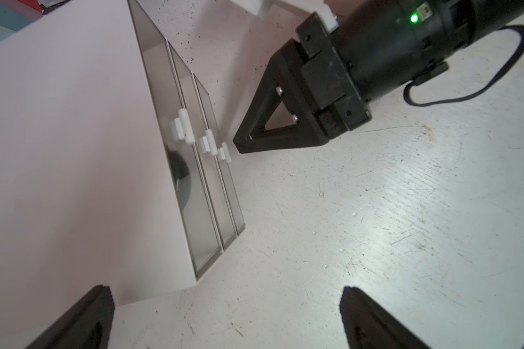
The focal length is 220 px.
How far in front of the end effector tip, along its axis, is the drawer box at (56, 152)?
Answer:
~2.2 in
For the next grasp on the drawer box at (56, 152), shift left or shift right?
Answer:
left
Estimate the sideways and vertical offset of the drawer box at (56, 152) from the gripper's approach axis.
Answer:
left by 4.1 in, up by 1.6 in
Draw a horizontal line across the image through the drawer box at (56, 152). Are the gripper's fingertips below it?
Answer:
yes
